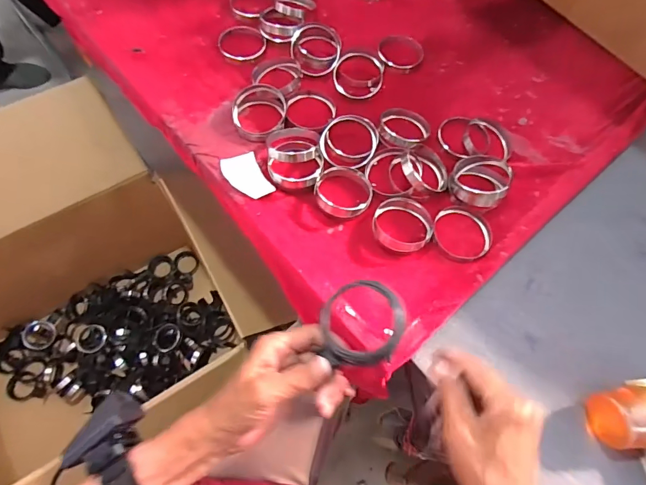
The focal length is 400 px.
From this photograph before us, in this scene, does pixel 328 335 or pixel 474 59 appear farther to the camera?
pixel 474 59

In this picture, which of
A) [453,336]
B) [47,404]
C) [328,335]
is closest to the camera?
[328,335]

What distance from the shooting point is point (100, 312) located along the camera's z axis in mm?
1089

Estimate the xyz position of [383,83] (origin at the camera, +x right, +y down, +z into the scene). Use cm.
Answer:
(8.9, -23.7, 60.4)

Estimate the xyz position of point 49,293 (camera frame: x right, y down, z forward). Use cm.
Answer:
(-71.7, 13.3, 103.5)

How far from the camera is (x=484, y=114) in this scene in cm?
60.2

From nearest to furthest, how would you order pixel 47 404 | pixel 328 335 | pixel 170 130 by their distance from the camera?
pixel 328 335 < pixel 170 130 < pixel 47 404

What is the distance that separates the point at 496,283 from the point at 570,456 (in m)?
0.192

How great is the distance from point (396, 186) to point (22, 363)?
1.091 m

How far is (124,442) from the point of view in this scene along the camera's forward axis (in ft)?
1.089

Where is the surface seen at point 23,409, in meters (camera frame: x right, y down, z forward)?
(-0.757, 0.421, 0.996)

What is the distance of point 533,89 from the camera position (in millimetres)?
625

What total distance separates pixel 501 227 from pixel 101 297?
3.445ft

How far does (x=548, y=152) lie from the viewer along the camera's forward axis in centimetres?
58.2

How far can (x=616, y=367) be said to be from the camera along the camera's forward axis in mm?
467

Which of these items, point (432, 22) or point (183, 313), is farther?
point (183, 313)

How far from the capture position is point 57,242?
95.5 cm

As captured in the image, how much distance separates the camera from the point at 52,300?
1.058 meters

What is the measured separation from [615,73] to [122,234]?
111.6 cm

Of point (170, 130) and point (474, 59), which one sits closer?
point (170, 130)

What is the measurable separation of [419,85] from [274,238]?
333mm

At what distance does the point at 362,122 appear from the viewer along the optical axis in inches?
21.52

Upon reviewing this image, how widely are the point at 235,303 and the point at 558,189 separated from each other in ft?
1.919
